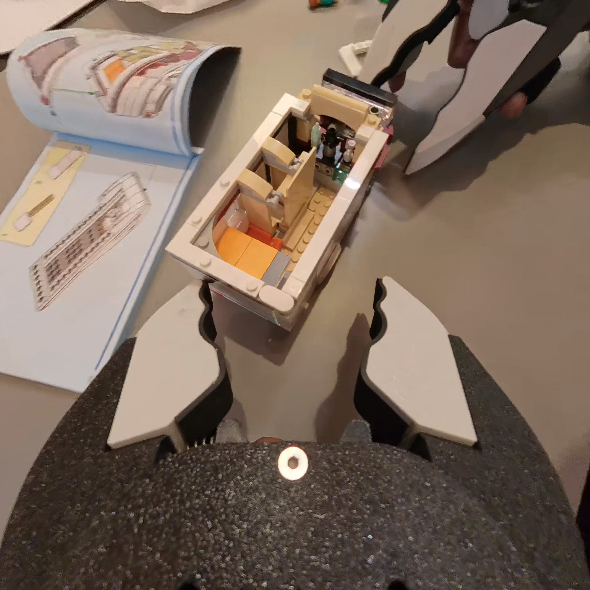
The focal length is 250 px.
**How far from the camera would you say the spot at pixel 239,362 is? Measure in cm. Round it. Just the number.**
16

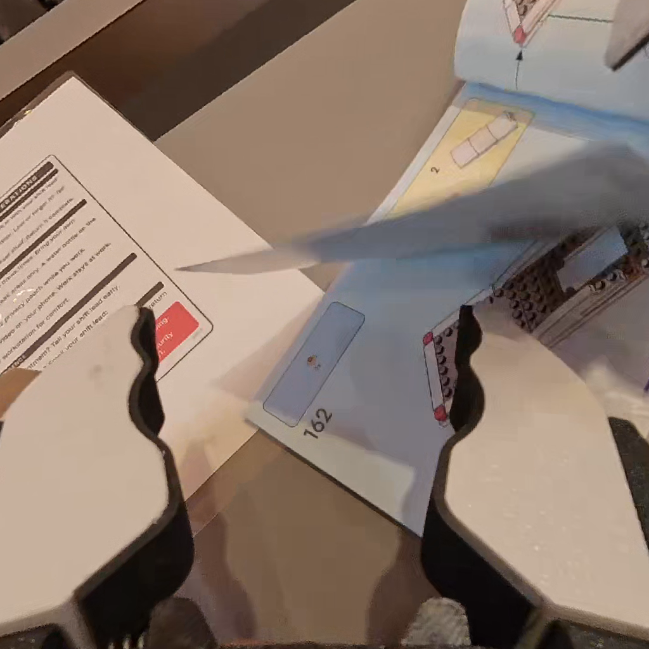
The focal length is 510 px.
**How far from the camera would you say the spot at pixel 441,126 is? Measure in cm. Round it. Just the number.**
24

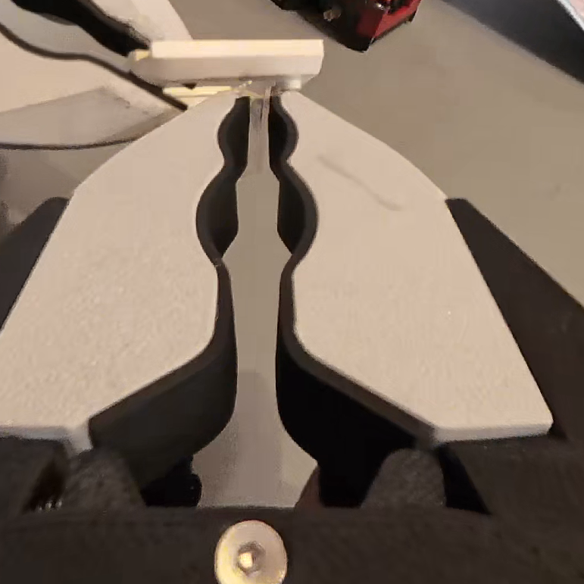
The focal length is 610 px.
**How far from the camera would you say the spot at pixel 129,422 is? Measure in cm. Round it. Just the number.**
7

